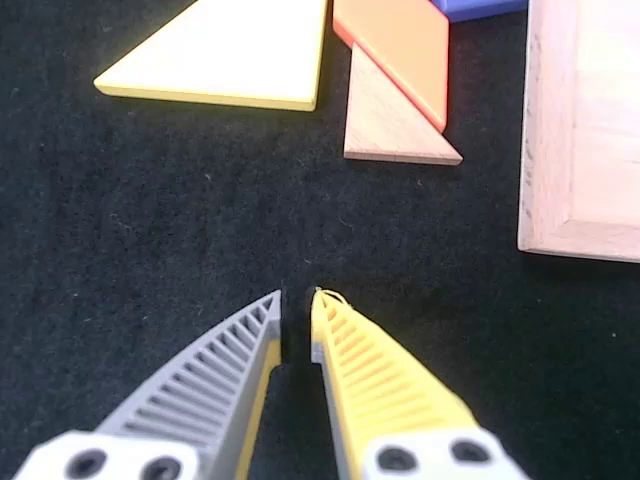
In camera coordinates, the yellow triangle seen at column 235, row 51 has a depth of 5.6in.
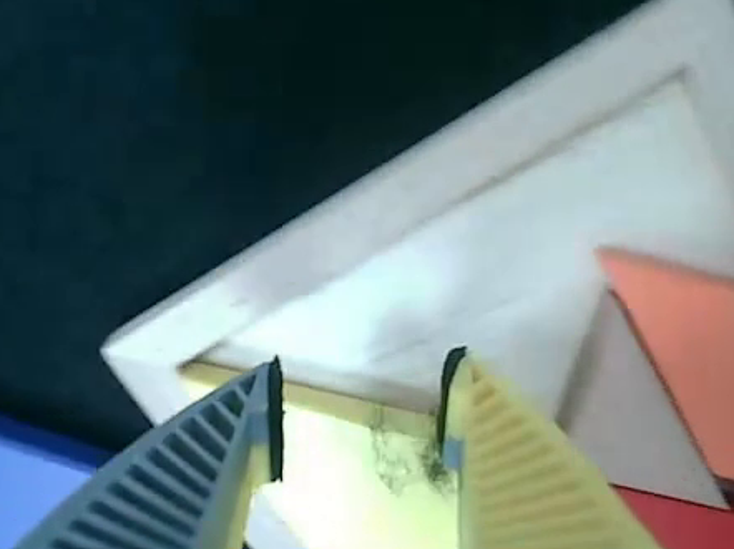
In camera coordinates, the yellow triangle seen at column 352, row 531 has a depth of 5.9in.
